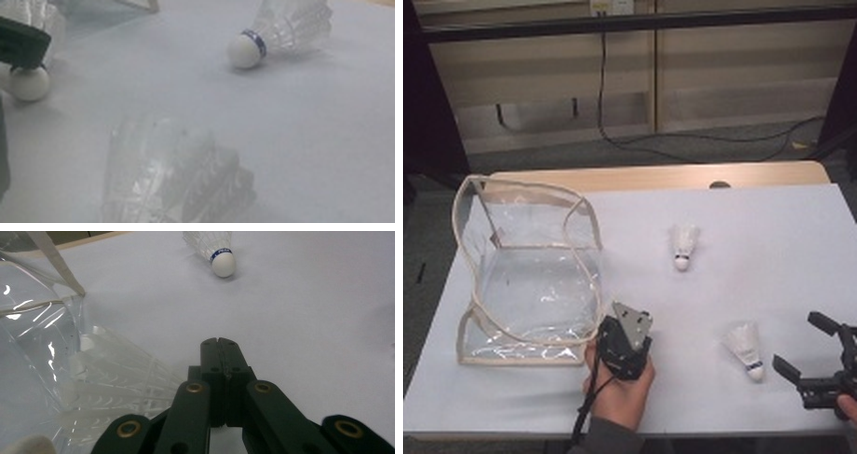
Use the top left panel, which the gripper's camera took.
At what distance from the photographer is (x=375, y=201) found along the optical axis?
21.0cm

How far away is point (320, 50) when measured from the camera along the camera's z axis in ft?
1.170

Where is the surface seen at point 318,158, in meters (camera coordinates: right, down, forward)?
(0.063, 0.024, 0.239)

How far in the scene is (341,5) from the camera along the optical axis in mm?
452

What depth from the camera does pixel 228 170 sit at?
16.5 cm

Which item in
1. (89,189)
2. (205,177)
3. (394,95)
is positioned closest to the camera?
(205,177)

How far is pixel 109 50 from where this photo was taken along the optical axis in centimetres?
37.5

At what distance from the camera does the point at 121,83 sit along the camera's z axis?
32.1 cm

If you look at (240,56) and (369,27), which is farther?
(369,27)

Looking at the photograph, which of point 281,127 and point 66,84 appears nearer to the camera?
point 281,127

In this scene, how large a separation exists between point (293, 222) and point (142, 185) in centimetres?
7.8

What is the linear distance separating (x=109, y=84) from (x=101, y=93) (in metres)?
0.012

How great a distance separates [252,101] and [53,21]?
0.170 meters

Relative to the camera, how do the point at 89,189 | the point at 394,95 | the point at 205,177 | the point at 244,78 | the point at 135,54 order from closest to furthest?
the point at 205,177, the point at 89,189, the point at 394,95, the point at 244,78, the point at 135,54

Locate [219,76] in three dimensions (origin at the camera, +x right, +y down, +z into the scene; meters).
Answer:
(0.016, -0.026, 0.324)

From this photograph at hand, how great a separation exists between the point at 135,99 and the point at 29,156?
0.269 ft

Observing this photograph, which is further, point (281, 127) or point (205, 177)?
point (281, 127)

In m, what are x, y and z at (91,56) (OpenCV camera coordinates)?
(-0.089, -0.046, 0.365)

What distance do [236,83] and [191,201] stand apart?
0.167 metres

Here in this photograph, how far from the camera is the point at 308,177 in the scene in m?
0.226

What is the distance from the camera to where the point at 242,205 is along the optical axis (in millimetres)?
174

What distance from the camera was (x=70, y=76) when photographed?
333 millimetres

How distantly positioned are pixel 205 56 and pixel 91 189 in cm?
16.8
